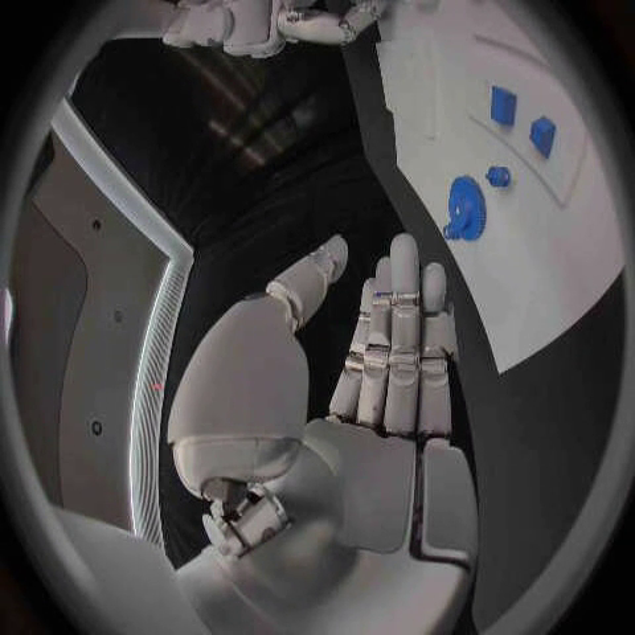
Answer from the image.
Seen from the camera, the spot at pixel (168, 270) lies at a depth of 120.4 centimeters.
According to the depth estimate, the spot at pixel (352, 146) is 87.7 centimeters from the camera.
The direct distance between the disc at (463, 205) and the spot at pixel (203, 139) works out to 130.6 centimeters.
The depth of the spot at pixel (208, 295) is 112.5 centimeters.
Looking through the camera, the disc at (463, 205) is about 14.4 centimeters away.
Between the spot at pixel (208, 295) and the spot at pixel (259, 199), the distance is 66.5 centimeters.
